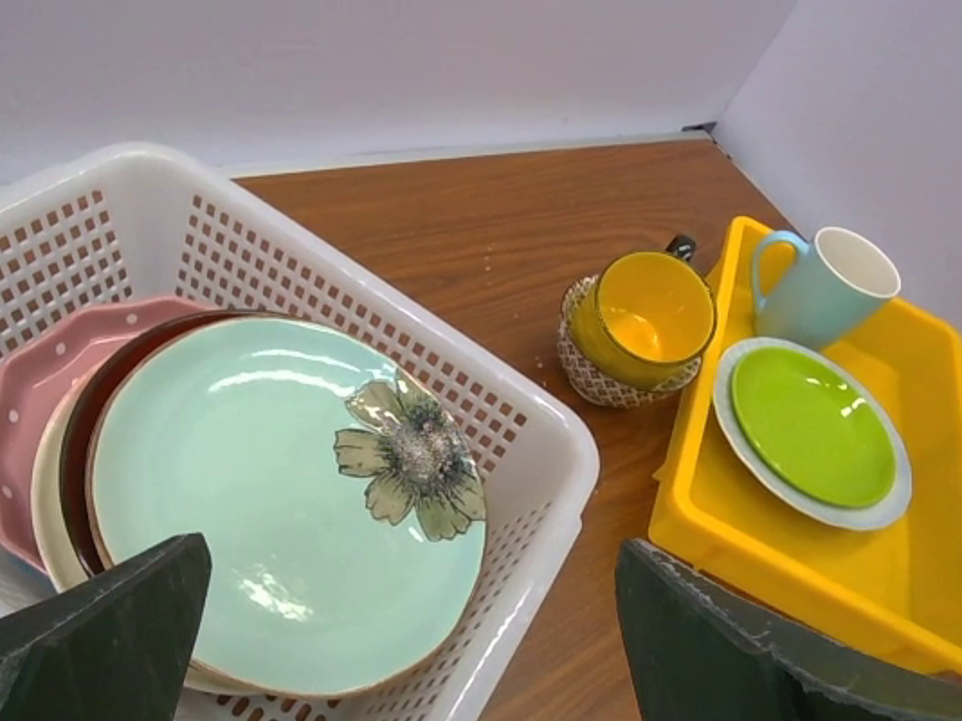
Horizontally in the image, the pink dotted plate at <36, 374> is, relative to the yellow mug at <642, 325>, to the left.
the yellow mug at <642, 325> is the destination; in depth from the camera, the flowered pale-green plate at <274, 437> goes farther
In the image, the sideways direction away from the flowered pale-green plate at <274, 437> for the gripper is right.
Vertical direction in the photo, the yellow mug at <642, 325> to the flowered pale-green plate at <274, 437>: down.
